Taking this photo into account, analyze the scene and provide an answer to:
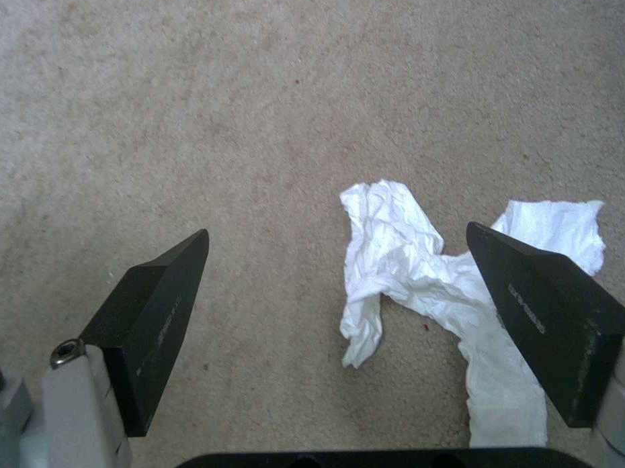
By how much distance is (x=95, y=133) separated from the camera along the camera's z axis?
0.291 m

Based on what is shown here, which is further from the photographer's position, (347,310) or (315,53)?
(315,53)

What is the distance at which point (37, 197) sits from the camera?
0.907 feet

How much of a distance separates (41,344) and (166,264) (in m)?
0.208

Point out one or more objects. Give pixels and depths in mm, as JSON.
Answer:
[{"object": "crumpled white paper", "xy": [404, 259], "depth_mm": 199}]

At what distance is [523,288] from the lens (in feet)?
0.316

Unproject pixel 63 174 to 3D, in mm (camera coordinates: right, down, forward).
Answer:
(-217, -39, 281)

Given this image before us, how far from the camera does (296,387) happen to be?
0.665ft

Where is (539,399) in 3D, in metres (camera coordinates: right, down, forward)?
(0.119, 0.065, 0.170)

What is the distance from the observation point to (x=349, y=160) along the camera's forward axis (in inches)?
9.66

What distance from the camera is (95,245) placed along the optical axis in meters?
0.253

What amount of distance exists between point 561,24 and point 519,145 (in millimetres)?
100

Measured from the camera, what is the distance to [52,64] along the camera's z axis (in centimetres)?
33.1

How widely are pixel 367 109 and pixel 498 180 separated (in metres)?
0.102

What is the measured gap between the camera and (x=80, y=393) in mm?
67

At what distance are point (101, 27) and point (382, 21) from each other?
0.290 metres

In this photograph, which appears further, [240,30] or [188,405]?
[240,30]

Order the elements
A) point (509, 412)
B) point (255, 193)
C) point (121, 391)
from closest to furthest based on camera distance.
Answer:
1. point (121, 391)
2. point (509, 412)
3. point (255, 193)
